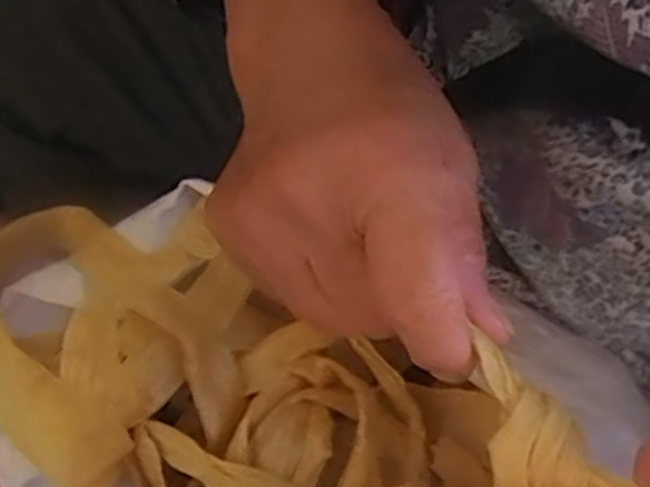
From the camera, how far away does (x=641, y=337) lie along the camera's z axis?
13.67 inches

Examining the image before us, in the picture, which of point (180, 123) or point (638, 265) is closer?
point (638, 265)

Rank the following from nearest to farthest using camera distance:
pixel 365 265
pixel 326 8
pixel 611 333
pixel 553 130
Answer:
pixel 365 265, pixel 326 8, pixel 553 130, pixel 611 333

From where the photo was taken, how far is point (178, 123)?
0.44m

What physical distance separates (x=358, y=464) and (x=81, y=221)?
196 millimetres

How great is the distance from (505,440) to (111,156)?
0.29 meters

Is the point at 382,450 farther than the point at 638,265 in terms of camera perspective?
Yes

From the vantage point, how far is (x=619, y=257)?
0.32 meters

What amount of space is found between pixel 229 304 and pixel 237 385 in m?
0.04

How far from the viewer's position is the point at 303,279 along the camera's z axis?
23.4cm

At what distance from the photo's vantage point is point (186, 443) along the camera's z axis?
38.8 centimetres

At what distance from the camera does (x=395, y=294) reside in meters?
0.23

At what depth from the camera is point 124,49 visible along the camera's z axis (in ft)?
1.36

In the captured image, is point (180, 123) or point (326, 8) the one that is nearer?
point (326, 8)

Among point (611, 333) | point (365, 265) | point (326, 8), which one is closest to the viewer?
point (365, 265)

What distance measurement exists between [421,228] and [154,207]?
0.23 meters

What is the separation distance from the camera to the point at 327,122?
23.0 cm

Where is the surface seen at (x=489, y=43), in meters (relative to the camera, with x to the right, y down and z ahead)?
(0.069, -0.084, 0.356)

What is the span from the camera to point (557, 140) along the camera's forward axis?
0.31m

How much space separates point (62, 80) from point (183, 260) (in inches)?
5.69

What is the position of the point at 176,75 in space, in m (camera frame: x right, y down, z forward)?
(-0.077, -0.087, 0.429)

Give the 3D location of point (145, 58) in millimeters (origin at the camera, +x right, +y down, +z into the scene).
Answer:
(-91, -94, 422)

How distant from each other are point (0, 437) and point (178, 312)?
120 millimetres
